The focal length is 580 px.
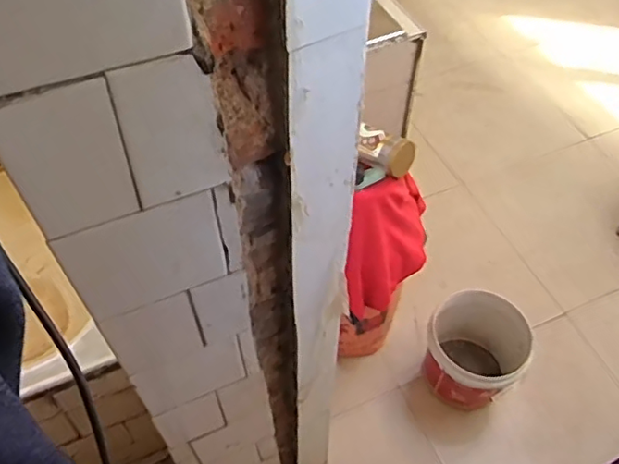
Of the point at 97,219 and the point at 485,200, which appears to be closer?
the point at 97,219

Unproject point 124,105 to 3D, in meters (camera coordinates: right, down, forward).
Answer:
(-0.138, -0.094, 0.435)

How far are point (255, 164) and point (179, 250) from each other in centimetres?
12.1

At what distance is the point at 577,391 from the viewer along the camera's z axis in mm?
1870

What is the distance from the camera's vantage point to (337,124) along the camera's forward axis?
0.565 metres

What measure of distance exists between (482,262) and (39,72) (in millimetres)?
1864

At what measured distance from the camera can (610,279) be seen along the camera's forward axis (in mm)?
2159

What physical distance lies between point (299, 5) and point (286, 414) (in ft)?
2.941

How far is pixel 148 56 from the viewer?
1.347ft

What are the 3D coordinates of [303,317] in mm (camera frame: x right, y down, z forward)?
(-8, 122, 828)

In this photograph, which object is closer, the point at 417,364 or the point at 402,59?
the point at 402,59

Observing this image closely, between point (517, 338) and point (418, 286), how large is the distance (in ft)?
1.417

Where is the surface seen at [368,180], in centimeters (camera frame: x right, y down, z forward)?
(13.1, -11.3, 128.7)

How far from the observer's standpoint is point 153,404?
2.906ft

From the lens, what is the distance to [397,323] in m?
1.931

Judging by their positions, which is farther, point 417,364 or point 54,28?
point 417,364

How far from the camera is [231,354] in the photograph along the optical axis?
33.55 inches

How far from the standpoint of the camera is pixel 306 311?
2.675 ft

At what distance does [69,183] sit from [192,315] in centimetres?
28.7

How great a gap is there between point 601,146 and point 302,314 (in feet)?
7.066

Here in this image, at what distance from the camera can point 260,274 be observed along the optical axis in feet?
2.429

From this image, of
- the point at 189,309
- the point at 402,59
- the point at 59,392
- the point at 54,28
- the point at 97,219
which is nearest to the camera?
the point at 54,28

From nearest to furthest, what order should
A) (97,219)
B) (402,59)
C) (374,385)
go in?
(97,219) → (402,59) → (374,385)
